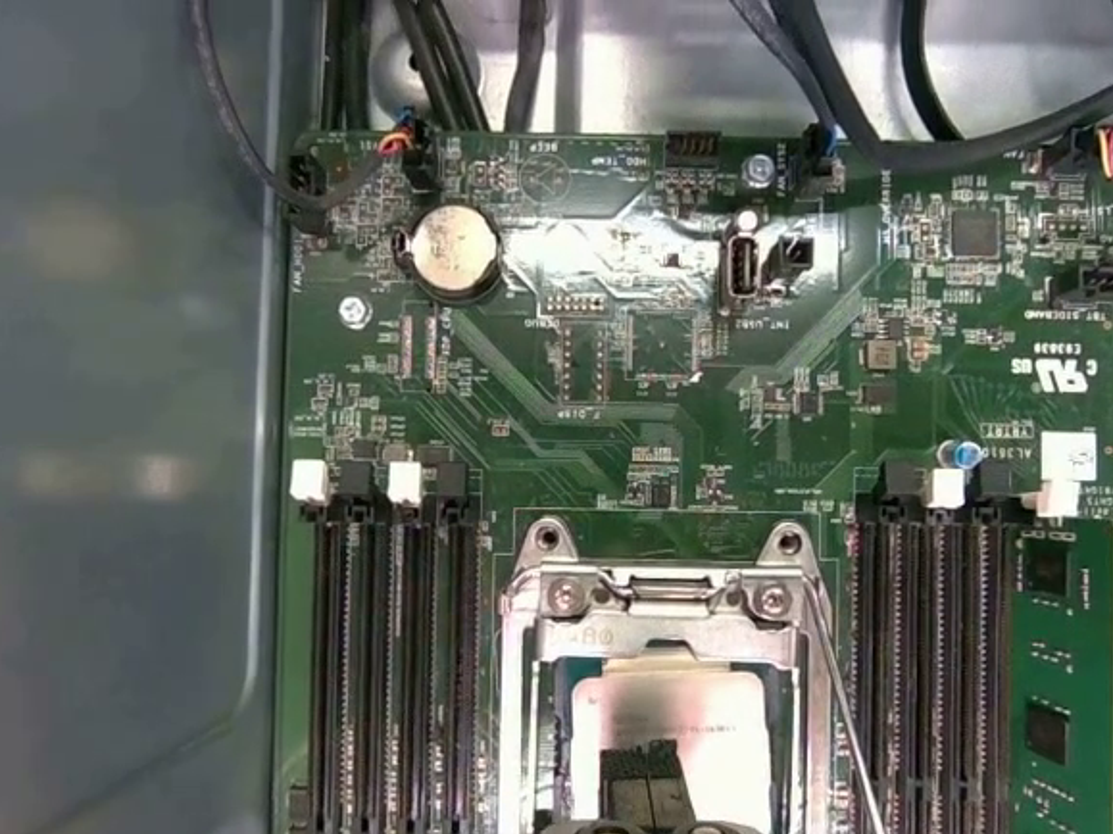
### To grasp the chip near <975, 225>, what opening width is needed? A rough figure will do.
roughly 12 mm

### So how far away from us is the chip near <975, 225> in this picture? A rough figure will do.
About 180 mm.

